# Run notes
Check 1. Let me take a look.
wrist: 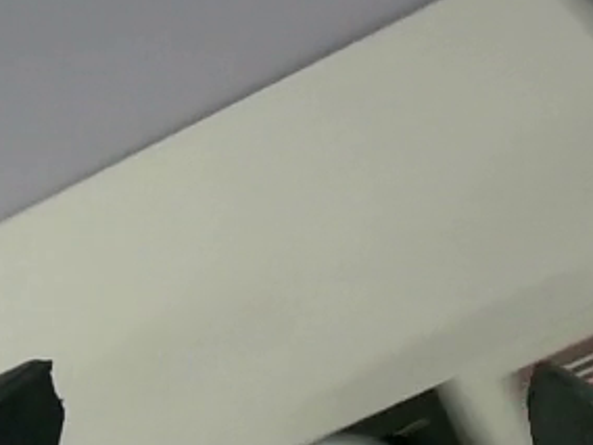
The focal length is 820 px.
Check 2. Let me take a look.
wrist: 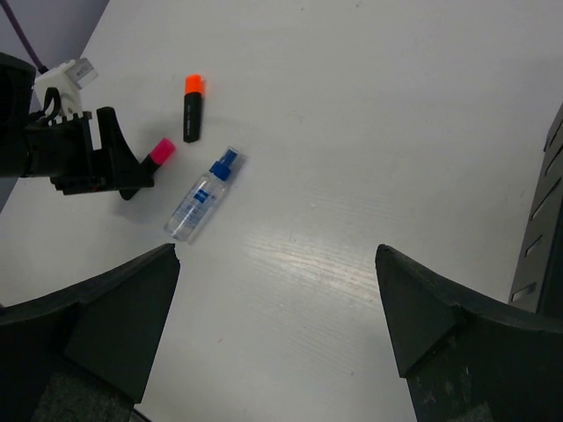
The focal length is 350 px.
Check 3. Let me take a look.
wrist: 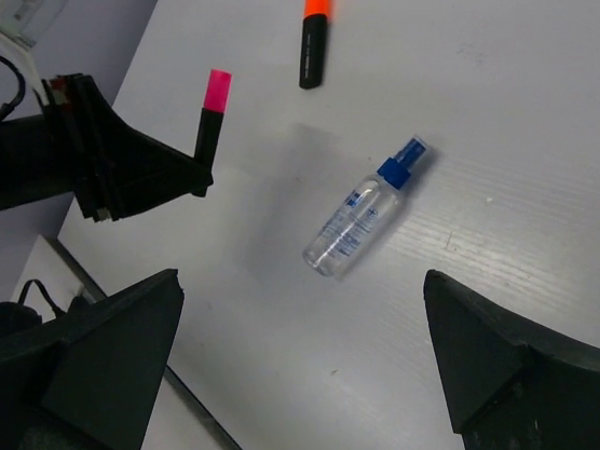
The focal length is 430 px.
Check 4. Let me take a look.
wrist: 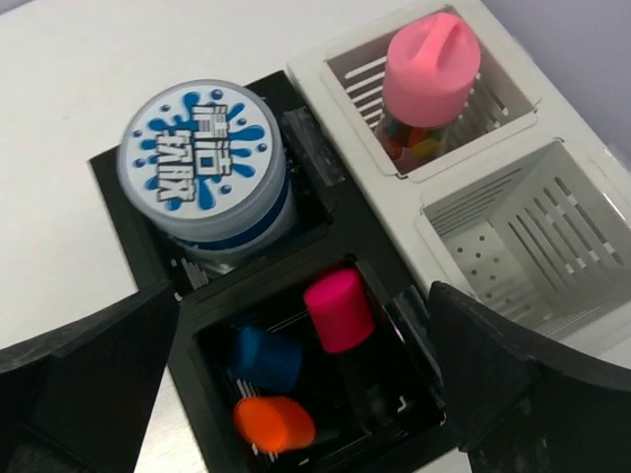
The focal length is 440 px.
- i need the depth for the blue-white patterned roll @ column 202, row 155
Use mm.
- 168 millimeters
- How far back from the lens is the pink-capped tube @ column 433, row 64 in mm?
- 185 millimeters
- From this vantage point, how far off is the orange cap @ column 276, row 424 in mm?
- 171 millimeters
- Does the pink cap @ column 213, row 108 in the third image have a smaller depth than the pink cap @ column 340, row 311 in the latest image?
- No
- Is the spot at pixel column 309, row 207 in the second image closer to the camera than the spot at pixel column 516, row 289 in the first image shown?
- Yes
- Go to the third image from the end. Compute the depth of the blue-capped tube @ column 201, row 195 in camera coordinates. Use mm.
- 422 millimeters
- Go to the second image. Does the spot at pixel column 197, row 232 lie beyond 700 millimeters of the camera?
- No
